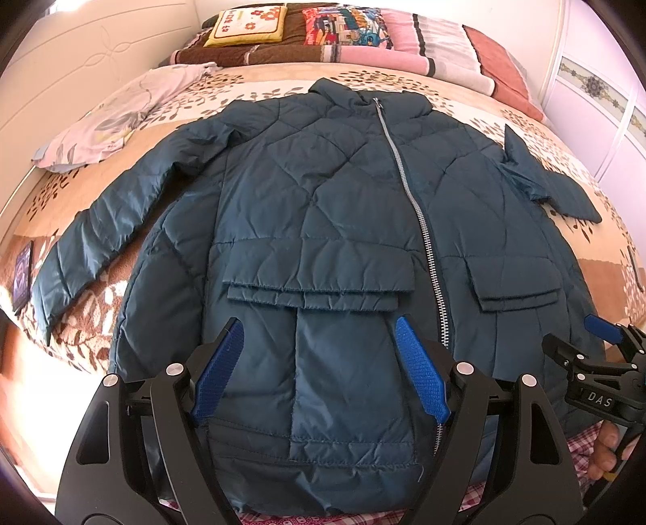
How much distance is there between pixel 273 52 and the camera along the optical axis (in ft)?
2.209

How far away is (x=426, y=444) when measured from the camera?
0.120 m

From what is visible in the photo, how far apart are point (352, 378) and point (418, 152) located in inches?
11.62

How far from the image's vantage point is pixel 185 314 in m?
0.162

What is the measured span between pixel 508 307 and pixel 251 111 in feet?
1.323

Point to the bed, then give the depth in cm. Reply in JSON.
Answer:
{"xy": [484, 105], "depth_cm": 58.3}

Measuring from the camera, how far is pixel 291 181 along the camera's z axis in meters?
0.228

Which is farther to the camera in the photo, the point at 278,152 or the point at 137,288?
the point at 278,152

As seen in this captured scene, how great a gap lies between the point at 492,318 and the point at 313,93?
0.434m

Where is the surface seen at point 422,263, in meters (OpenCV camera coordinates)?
(0.082, 0.004, 0.185)

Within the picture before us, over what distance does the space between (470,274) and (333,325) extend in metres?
0.128

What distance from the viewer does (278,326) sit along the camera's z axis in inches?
6.28

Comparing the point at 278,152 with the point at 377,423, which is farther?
the point at 278,152

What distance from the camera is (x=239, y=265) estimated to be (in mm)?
175

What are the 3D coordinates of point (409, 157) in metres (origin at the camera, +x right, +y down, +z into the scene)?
(0.118, -0.131, 0.288)

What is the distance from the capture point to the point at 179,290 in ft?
0.549

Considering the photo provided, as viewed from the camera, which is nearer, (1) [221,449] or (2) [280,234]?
(1) [221,449]

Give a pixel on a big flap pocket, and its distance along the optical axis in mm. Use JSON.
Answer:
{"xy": [318, 270], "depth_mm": 169}

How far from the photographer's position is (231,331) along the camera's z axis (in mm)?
95
